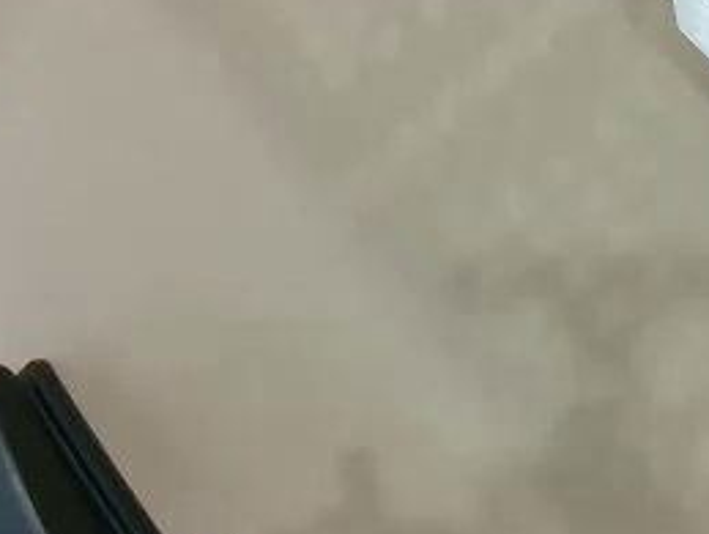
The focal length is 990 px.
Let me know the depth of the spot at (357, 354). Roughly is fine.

Around 0.25 meters.

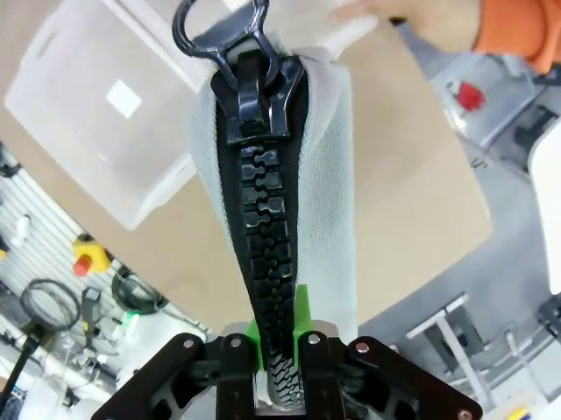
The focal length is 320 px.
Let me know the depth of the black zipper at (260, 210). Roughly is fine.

Around 0.09 meters.

